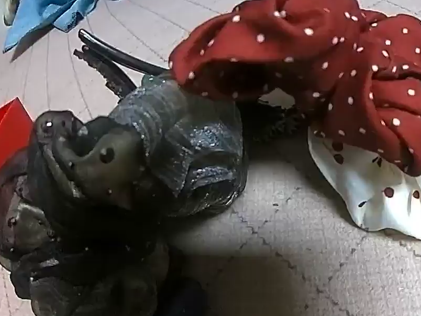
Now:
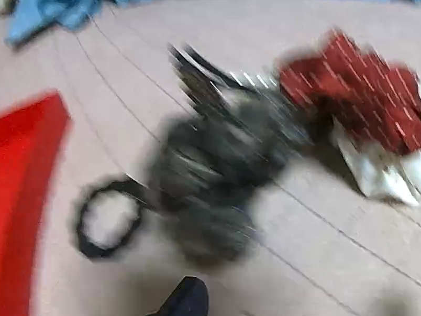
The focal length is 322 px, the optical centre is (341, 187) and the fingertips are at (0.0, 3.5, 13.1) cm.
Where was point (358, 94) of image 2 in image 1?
[309, 58]
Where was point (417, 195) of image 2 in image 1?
out of view
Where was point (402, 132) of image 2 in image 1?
[399, 124]
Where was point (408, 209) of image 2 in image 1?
out of view
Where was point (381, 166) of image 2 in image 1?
[380, 183]
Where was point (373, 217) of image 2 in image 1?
[379, 256]
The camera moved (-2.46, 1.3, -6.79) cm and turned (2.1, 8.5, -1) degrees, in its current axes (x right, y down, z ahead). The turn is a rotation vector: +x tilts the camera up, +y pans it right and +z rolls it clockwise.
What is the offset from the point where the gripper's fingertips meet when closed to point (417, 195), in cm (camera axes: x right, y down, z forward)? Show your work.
Same point in image 1: out of view, so can't triangulate
Depth by eye ≈ 18.6 cm
Right of the camera = (x - centre x) × depth / focal length = (417 - 341) × 18.6 / 322 = 4.4 cm
Down from the camera = (y - centre y) × depth / focal length = (195 - 187) × 18.6 / 322 = 0.5 cm
From the fingertips = (right, down, depth) - fingertips = (4.4, 0.5, 18.6) - (0.0, 3.5, 13.1) = (4.4, -3.0, 5.5) cm
Between the fingers? no
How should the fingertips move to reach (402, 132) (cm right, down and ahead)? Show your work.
Same point in image 1: (399, 124)
Lens distortion: small
With the camera's turn undone = (399, 124) rotated by (-2.1, -8.5, 1) degrees = (351, 138)
Disparity in x = 351 - 402 = -51 px
Pixels from centre = 351 - 341 = 10 px
Depth = (focal length × move right - pixels from centre × move ahead) / disparity = (322 × (-2.46) - 10 × (-6.79)) / (-51) = (-792.12 - (-67.9)) / (-51) = -724.22 / (-51) = 14.2 cm
Right of the camera = (x - centre x) × depth / focal length = (402 - 341) × 14.2 / 322 = 2.7 cm
Down from the camera = (y - centre y) × depth / focal length = (132 - 187) × 14.2 / 322 = -2.4 cm
From the fingertips = (right, down, depth) - fingertips = (2.7, -2.4, 14.2) - (0.0, 3.5, 13.1) = (2.7, -5.9, 1.1) cm
Between the fingers? no
